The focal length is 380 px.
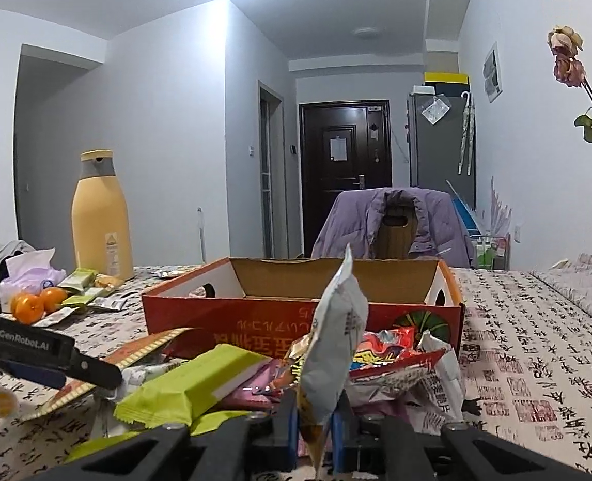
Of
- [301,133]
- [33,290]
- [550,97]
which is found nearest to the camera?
[33,290]

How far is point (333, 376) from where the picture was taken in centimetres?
10.4

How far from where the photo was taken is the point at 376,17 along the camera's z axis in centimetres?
338.0

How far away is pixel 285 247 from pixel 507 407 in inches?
170.13

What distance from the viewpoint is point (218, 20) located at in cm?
287.0

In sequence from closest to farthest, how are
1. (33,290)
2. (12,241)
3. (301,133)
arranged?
1. (33,290)
2. (12,241)
3. (301,133)

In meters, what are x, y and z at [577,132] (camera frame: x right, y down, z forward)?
(0.977, -0.439, 1.063)

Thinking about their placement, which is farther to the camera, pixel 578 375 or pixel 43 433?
pixel 578 375

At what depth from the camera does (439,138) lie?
3.02 metres

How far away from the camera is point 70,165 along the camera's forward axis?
3371 millimetres

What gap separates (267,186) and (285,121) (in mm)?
998

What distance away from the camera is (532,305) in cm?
50.7

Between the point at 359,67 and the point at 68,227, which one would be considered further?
the point at 359,67

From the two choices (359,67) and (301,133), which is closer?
(359,67)

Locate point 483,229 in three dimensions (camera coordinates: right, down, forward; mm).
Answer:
(1400, -128, 2658)

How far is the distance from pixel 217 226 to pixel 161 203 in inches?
22.05

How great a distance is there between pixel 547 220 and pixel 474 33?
193.1 centimetres

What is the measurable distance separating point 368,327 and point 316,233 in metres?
4.82

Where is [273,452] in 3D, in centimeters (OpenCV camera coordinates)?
(-0.6, 5.0, 8.2)

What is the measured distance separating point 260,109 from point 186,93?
0.99 m

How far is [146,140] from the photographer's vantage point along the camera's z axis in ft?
10.24

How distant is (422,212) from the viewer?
129.7 centimetres

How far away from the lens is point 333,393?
105 mm
